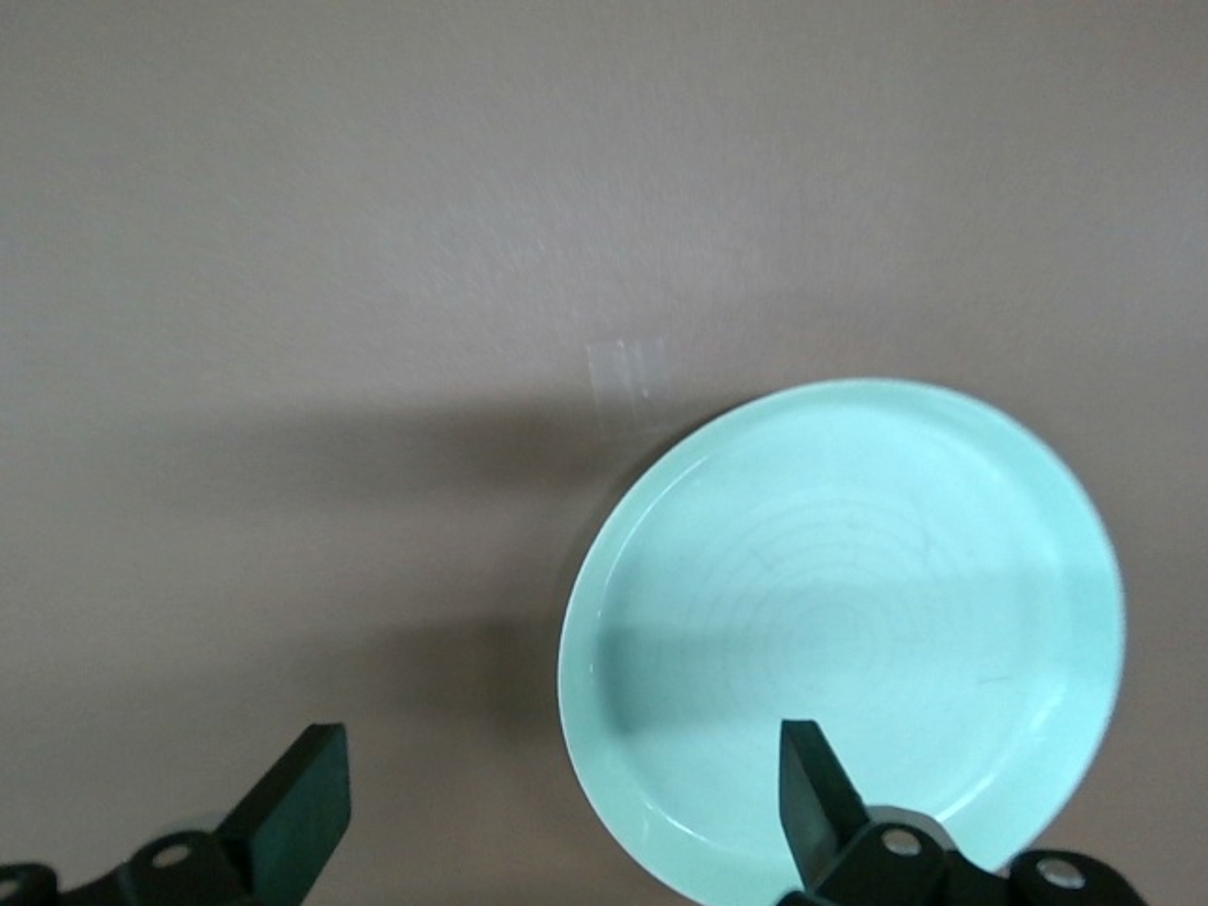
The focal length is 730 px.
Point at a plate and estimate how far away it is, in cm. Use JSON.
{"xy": [842, 635], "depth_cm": 25.0}
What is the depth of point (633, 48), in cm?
21.4
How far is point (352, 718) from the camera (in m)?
0.245
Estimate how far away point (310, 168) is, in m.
0.213
